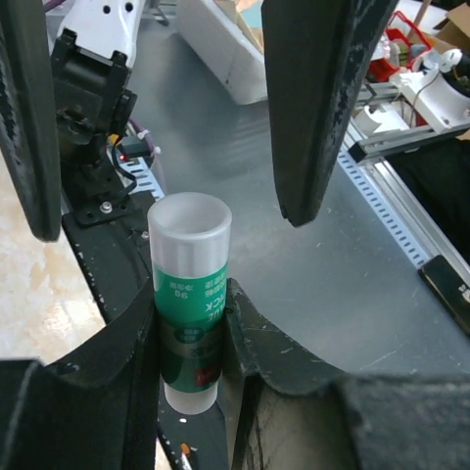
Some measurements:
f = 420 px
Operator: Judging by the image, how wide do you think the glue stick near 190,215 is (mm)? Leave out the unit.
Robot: 18
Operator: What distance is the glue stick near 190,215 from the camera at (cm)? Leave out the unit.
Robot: 10.1
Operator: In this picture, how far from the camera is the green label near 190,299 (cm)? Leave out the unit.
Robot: 10.7
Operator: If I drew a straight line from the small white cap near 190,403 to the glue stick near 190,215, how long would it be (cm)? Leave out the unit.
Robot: 6.7
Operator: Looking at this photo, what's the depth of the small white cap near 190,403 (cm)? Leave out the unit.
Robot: 13.5
